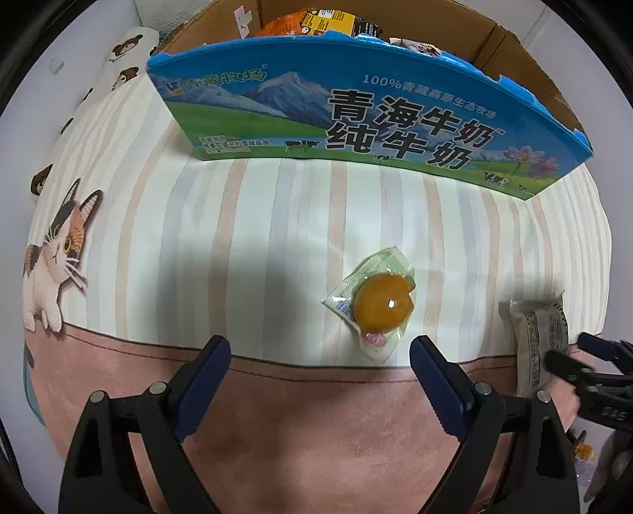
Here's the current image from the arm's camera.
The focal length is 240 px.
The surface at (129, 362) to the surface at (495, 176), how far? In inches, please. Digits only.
14.2

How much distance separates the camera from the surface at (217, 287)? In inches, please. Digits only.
6.4

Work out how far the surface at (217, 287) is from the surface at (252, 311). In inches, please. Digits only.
1.2

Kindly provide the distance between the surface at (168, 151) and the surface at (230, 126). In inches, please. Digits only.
3.3

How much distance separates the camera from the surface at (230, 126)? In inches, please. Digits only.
5.5

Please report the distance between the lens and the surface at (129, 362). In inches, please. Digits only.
5.9

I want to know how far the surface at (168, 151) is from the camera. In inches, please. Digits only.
6.8

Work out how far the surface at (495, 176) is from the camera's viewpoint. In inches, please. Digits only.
6.4

